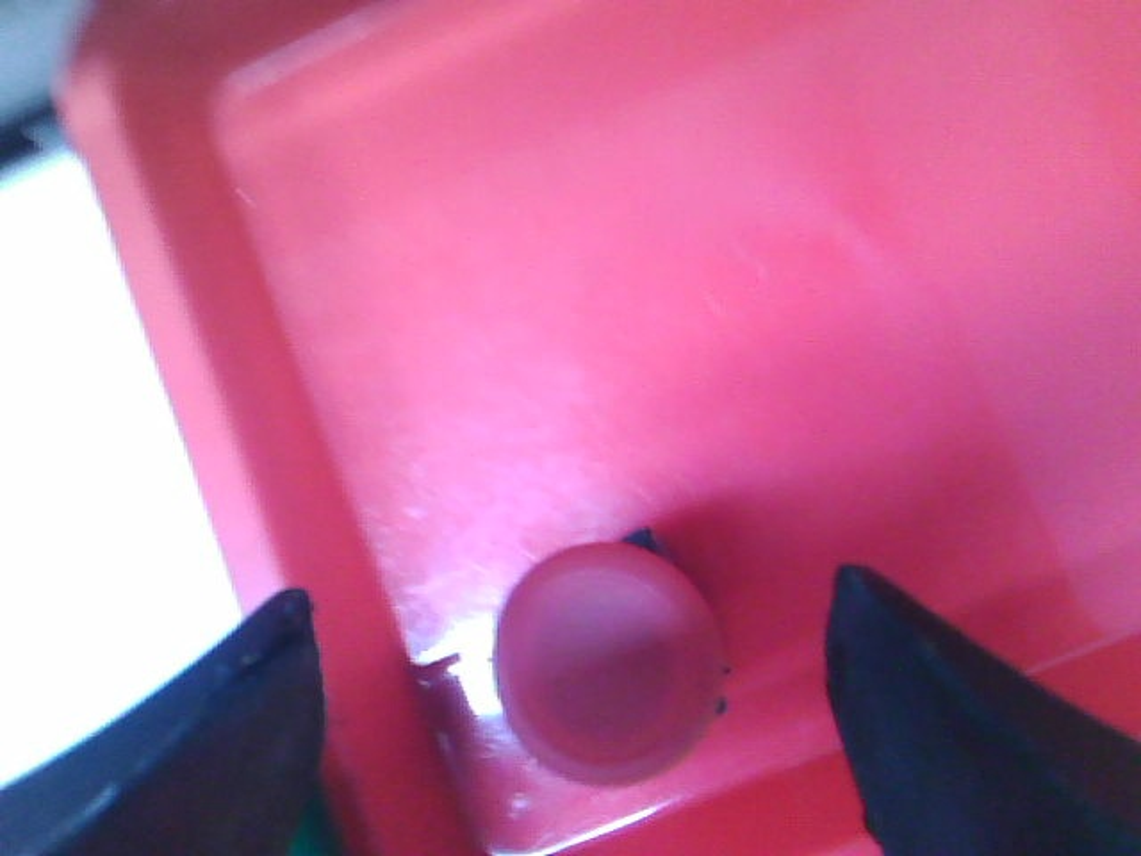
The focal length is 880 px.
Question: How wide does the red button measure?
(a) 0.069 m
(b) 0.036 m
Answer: b

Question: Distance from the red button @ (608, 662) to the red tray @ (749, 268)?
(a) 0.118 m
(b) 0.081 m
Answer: a

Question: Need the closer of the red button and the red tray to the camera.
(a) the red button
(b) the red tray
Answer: a

